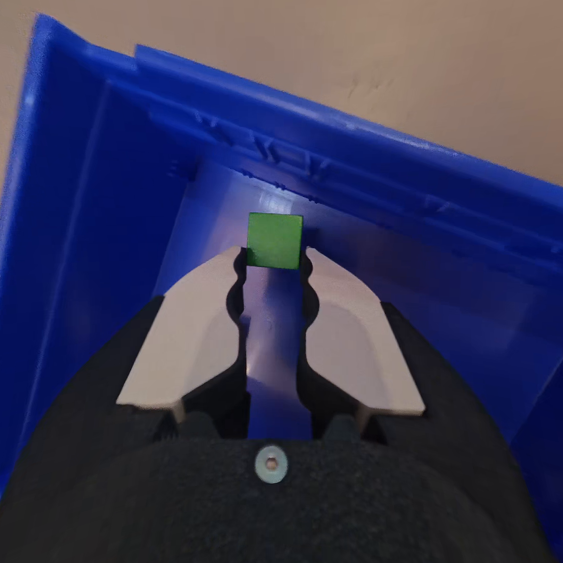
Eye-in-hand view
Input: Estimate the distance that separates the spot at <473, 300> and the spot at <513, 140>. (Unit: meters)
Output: 0.096m.
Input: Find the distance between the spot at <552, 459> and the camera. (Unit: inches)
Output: 6.5in.
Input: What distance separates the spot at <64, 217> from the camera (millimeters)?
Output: 117mm.
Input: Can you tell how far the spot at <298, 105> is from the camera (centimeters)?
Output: 7.8cm.
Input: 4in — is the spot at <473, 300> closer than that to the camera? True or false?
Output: False.
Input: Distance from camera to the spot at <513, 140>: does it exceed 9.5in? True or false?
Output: False.
